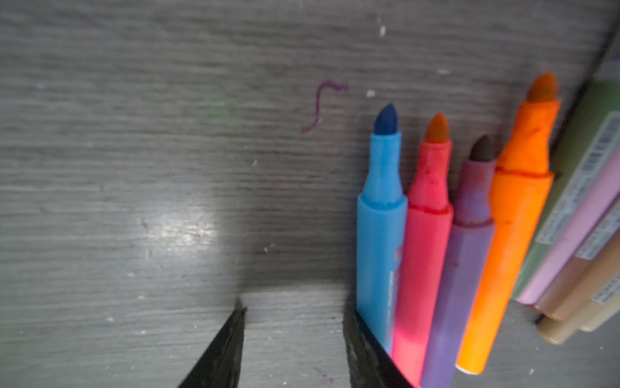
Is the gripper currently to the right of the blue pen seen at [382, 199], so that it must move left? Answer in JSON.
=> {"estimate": false}
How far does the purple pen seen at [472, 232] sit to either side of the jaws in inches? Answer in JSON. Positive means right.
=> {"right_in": 2.3}
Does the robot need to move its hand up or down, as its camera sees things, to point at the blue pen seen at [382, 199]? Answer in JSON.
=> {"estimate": "up"}
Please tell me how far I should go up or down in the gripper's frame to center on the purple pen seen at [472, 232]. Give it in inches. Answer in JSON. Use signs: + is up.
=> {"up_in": 1.8}
